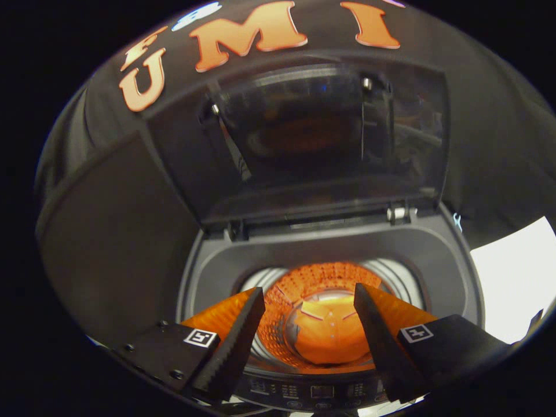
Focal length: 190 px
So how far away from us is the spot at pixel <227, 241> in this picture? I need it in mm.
about 317 mm
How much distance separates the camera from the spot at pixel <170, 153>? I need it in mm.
about 253 mm
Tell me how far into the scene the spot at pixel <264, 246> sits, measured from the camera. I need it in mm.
about 292 mm
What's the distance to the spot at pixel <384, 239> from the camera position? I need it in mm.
about 244 mm
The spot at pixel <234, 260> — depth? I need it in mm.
about 309 mm
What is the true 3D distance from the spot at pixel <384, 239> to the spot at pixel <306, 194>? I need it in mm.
about 144 mm
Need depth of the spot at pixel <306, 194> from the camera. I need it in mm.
about 279 mm
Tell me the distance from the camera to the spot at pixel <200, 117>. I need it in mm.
about 210 mm
